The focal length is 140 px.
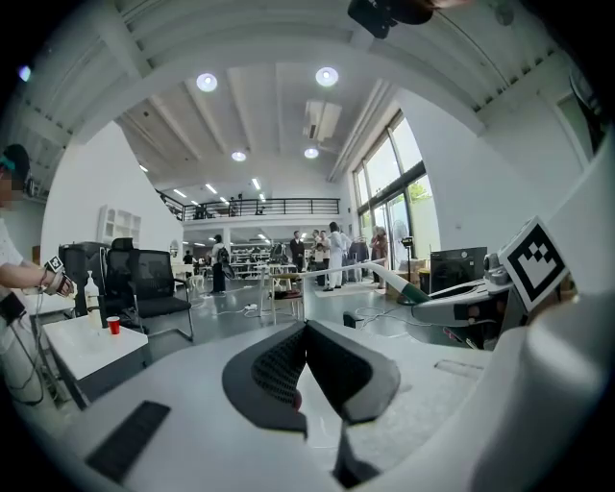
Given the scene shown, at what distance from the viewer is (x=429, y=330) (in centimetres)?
116.9

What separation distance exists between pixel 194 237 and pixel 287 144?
236.90 inches

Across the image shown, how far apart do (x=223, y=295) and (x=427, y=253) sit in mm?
4757

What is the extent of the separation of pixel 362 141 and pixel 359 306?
190.86 inches

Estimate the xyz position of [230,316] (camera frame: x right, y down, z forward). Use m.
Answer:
(-1.147, 1.083, 1.938)

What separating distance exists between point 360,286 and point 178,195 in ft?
30.350

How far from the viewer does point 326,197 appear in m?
6.372

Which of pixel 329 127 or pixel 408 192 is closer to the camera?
pixel 408 192

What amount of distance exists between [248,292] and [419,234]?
14.326ft

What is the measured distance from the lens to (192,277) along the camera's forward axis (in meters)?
3.742

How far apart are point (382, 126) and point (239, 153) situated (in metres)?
5.034

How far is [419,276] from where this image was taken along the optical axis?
211.9 centimetres

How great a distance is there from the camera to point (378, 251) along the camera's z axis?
3.361 metres

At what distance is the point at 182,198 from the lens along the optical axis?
5989 millimetres

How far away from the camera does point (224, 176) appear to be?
5.936m

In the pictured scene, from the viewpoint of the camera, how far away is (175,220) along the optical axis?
12.256 ft

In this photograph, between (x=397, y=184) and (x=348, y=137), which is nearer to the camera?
(x=397, y=184)

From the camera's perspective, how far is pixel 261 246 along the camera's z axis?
20.392 ft

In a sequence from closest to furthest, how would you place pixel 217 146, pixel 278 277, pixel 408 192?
pixel 278 277 → pixel 408 192 → pixel 217 146

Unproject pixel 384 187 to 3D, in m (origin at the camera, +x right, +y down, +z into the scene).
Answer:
(2.247, -1.643, 3.647)

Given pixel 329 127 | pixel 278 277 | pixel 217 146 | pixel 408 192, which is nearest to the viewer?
pixel 278 277

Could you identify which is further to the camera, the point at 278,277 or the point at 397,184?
the point at 397,184

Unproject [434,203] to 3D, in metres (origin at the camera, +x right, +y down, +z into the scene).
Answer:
(2.299, -0.758, 2.019)
